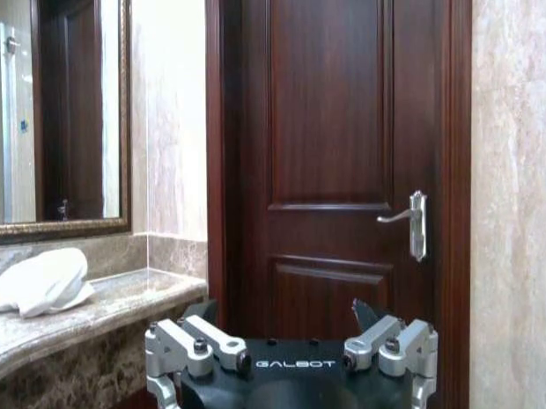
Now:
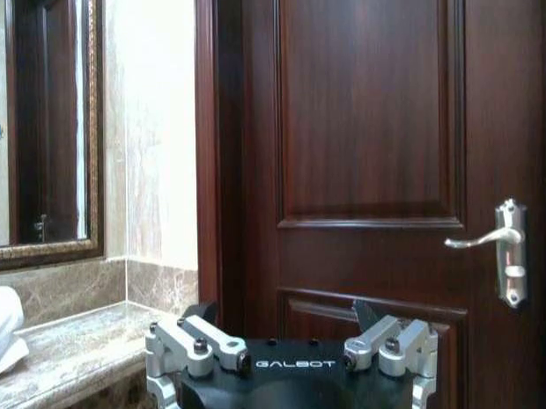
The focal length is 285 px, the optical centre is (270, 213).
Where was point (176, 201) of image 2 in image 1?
[190, 189]
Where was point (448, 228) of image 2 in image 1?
[382, 210]
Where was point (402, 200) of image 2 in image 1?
[354, 191]
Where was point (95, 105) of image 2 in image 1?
[125, 112]
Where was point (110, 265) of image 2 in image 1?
[135, 239]
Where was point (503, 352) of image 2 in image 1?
[413, 290]
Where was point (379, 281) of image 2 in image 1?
[339, 248]
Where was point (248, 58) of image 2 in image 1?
[247, 80]
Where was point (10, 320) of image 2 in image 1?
[81, 270]
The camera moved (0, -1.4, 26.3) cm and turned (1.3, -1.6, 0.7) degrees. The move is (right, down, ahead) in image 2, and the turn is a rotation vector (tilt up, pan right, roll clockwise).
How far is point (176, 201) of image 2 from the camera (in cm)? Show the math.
Match in image 1: (190, 189)
Lens distortion: small, but non-square pixels can throw off triangulation
Depth by eye ~ 85.9 cm
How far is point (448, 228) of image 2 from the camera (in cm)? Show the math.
Match in image 1: (382, 210)
Lens distortion: small
Without the rotation = (382, 210) rotated by (-1.3, 1.6, -0.7) degrees = (391, 215)
Shift in x = 391 - 448 = -57 px
Pixels from centre = 391 - 270 = 121 px
Depth = (focal length * move right - pixels from centre * move ahead) / shift = (285 * 0 - 121 * 26.3) / (-57) = (0 - 3182.3) / (-57) = -3182.3 / (-57) = 55.8 cm
